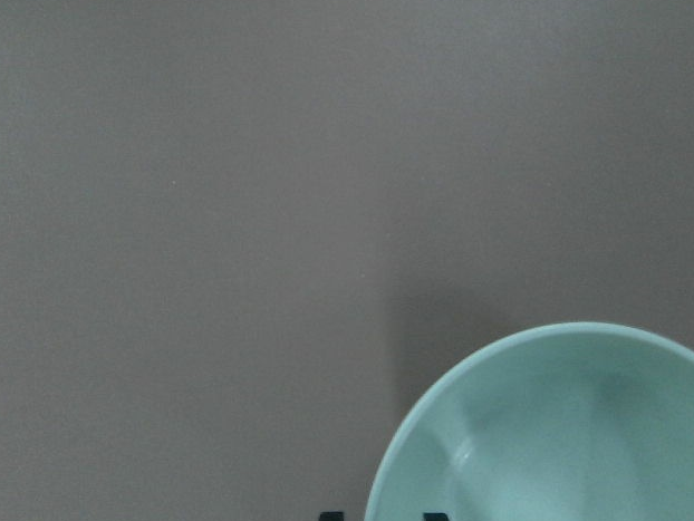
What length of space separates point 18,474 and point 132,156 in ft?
0.419

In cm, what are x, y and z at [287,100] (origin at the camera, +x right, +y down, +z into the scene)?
(-2.5, -6.7, 21.9)

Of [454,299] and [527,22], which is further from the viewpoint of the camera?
[527,22]

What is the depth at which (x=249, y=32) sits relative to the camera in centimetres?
22.3

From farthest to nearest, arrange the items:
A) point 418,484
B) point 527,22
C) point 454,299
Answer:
point 527,22
point 454,299
point 418,484

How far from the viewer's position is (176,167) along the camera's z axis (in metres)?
0.212

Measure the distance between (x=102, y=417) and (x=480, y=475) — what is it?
0.472 feet

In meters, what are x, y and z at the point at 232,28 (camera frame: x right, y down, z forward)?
(-0.049, -0.100, 0.223)

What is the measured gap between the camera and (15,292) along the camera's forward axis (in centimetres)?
20.0

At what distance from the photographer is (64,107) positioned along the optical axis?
0.214 metres

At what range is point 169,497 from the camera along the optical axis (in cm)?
19.1

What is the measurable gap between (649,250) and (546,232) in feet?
0.146

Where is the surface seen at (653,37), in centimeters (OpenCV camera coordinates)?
(13.8, -10.1, 23.3)

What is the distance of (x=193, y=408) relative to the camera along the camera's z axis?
0.646ft

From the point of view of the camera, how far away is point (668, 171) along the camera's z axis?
223mm

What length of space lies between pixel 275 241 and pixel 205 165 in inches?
1.68

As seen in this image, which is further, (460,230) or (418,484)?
(460,230)

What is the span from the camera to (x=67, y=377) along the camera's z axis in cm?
19.6

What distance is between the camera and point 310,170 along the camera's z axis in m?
0.215

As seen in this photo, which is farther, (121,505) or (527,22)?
(527,22)

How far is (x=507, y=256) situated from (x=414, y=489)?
97 millimetres

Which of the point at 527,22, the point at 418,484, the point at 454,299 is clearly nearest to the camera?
the point at 418,484
